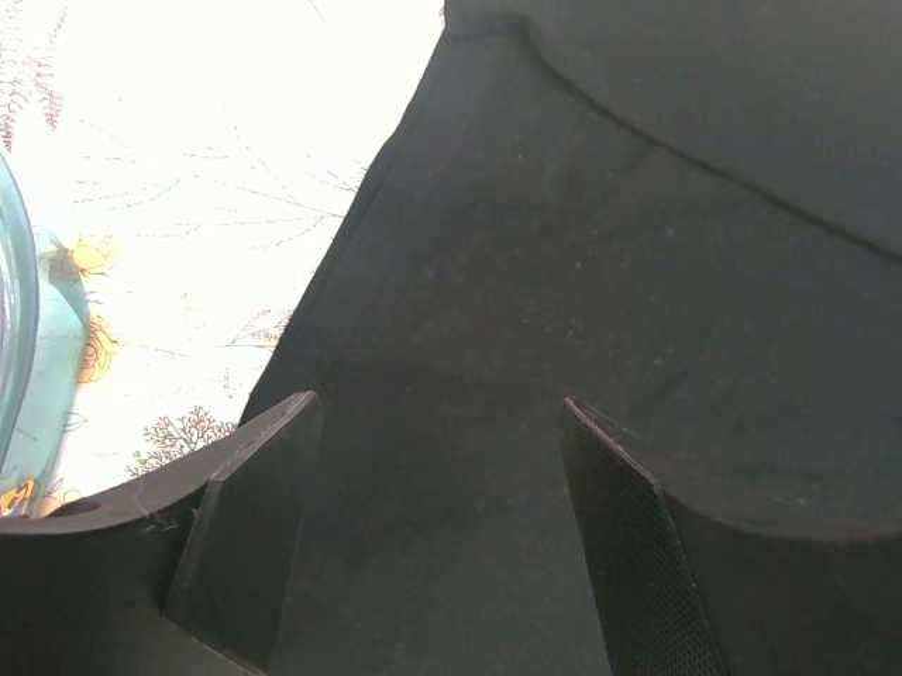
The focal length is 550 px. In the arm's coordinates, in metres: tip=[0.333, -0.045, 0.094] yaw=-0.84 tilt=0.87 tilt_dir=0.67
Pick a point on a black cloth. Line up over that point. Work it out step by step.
Black cloth: at (533, 254)
Where the gripper would land: (423, 385)
Offset right in the picture ~ 0.045 m
Offset up in the picture ~ 0.053 m
Picture right, in the arm's axes = (cos(yaw), sin(yaw)) = (cos(-0.84), sin(-0.84)) = (0.667, -0.745)
Picture up, in the arm's axes = (-sin(yaw), cos(yaw)) = (0.745, 0.667)
Move = offset right * picture right + offset up * picture up = 0.045 * (0.667, -0.745) + 0.053 * (0.745, 0.667) = (0.070, 0.002) m
Goal = tip + move = (0.333, -0.045) + (0.070, 0.002) = (0.403, -0.043) m
Length of the move = sqrt(0.070**2 + 0.002**2) = 0.070 m
Lined up already (within 0.02 m)? 0.070 >= 0.02, so no
